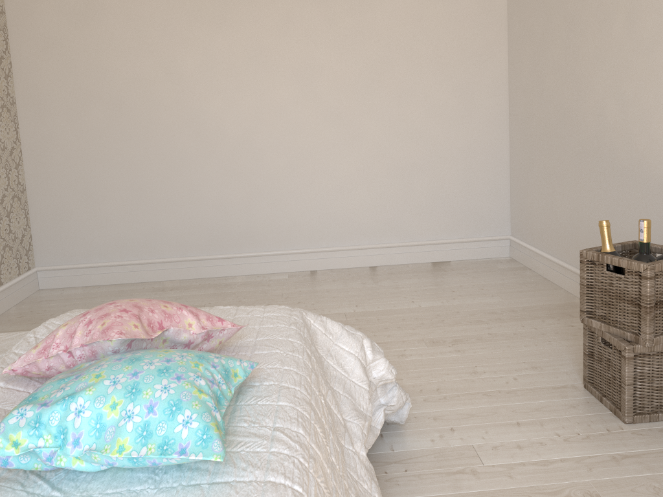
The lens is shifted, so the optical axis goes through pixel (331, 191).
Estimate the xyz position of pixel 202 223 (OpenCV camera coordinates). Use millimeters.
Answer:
(-891, 226, 3961)

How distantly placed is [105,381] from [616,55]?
2617mm

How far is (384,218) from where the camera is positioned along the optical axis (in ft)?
13.3

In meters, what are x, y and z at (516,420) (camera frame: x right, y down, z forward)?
(0.63, 0.78, 1.93)

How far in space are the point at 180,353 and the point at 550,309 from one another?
2.44 metres

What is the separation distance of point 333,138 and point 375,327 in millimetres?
1532

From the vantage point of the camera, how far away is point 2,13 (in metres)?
3.67

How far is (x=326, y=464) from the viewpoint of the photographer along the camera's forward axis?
1.04 m

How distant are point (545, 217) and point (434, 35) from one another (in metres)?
1.43

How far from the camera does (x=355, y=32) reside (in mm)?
3885

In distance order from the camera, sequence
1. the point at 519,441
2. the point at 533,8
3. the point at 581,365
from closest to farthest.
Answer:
1. the point at 519,441
2. the point at 581,365
3. the point at 533,8

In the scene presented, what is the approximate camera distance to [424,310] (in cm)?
307

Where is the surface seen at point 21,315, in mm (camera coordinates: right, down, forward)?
(-1829, 734, 3366)

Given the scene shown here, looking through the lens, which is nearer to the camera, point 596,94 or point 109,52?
point 596,94

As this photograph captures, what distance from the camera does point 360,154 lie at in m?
3.98

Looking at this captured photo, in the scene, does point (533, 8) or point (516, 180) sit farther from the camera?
point (516, 180)

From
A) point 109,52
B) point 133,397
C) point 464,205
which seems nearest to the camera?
point 133,397

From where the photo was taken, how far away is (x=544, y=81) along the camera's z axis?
3442mm

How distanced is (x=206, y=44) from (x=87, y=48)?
2.55ft

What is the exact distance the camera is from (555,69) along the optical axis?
10.8 ft

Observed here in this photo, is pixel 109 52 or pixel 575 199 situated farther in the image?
pixel 109 52

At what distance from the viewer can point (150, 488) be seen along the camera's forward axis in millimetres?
857

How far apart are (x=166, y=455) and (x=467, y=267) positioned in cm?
329
